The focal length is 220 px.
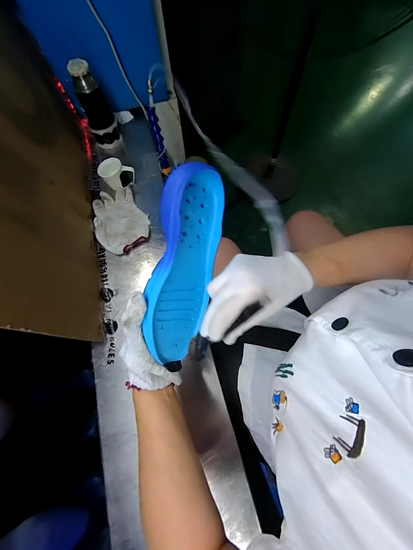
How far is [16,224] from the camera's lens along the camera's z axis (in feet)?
1.068

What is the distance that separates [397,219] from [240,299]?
7.120 feet

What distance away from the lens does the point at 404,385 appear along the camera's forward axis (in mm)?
152

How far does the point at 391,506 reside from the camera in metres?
0.130

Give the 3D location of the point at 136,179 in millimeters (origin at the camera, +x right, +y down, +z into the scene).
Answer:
(-201, -274, 640)

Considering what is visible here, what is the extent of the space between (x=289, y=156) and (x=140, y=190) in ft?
5.790

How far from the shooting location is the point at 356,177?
1808 mm

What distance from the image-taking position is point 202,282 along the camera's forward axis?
0.332m

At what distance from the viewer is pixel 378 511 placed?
0.131m

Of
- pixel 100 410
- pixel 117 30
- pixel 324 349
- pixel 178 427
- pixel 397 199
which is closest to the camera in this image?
pixel 324 349

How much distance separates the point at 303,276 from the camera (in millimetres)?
274

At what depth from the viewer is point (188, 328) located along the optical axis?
32.5cm

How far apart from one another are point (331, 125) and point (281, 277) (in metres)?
2.093

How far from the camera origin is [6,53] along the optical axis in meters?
0.403

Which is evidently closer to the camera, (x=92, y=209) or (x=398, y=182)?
(x=92, y=209)

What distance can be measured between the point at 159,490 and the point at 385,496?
217mm

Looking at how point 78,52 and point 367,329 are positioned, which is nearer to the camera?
point 367,329

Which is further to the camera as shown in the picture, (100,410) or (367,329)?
(100,410)

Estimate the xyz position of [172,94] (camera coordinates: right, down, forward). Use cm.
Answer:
(-11.1, -58.3, 72.2)

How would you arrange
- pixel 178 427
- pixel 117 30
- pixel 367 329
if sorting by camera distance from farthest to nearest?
1. pixel 117 30
2. pixel 178 427
3. pixel 367 329

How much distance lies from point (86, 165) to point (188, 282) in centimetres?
53.9

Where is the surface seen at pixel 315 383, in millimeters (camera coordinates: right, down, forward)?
(102, 102, 211)

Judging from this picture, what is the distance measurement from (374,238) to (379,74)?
2.309 m
